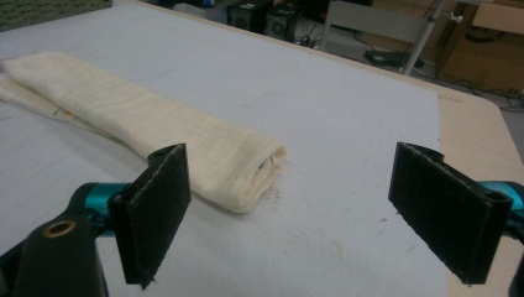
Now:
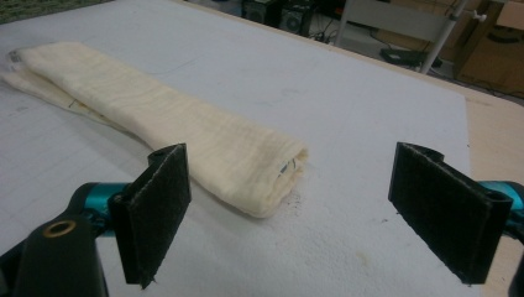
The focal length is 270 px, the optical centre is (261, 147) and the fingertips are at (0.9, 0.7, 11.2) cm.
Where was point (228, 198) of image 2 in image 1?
[208, 195]
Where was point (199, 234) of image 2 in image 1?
[183, 230]
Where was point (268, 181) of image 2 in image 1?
[246, 177]
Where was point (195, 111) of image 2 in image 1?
[178, 115]
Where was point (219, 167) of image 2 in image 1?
[201, 167]
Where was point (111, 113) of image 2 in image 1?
[96, 119]
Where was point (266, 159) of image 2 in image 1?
[245, 157]
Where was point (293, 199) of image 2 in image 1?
[273, 195]
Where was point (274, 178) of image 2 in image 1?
[252, 175]
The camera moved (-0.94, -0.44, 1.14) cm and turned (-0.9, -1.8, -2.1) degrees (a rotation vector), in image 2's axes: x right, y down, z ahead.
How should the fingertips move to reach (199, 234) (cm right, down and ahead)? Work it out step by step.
Same point in image 1: (183, 230)
Lens distortion: small
Corrected for the turn = (183, 230) rotated by (0.9, 1.8, 2.1) degrees = (190, 222)
Disparity in y = 222 − 234 = -12 px
Pixels from centre = 222 − 147 = 75 px
Depth = (focal length × move down − pixels from centre × move ahead) ÷ disparity = (270 × (-0.44) − 75 × 1.14) ÷ (-12) = (-118.8 − 85.5) ÷ (-12) = -204.3 ÷ (-12) = 17.0 cm
Right of the camera = (x − centre x) × depth ÷ focal length = (199 − 261) × 17.0 ÷ 270 = -3.9 cm
Down from the camera = (y − centre y) × depth ÷ focal length = (234 − 147) × 17.0 ÷ 270 = 5.5 cm
From the fingertips = (right, down, depth) − fingertips = (-3.9, 5.5, 17.0) − (0.9, 0.7, 11.2) = (-4.8, 4.8, 5.8) cm
Would the fingertips close on that exact spot? no
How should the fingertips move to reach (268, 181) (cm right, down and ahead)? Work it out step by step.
Same point in image 1: (246, 177)
Lens distortion: small
Corrected for the turn = (246, 177) rotated by (0.9, 1.8, 2.1) degrees = (254, 172)
Disparity in x = 254 − 268 = -14 px
Pixels from centre = 254 − 261 = -7 px
Depth = (focal length × move right − pixels from centre × move ahead) ÷ disparity = (270 × (-0.94) − (-7) × 1.14) ÷ (-14) = (-253.8 − (-7.98)) ÷ (-14) = -245.82 ÷ (-14) = 17.6 cm
Right of the camera = (x − centre x) × depth ÷ focal length = (268 − 261) × 17.6 ÷ 270 = 0.5 cm
Down from the camera = (y − centre y) × depth ÷ focal length = (181 − 147) × 17.6 ÷ 270 = 2.2 cm
From the fingertips = (right, down, depth) − fingertips = (0.5, 2.2, 17.6) − (0.9, 0.7, 11.2) = (-0.4, 1.5, 6.4) cm
Would the fingertips close on that exact spot? no
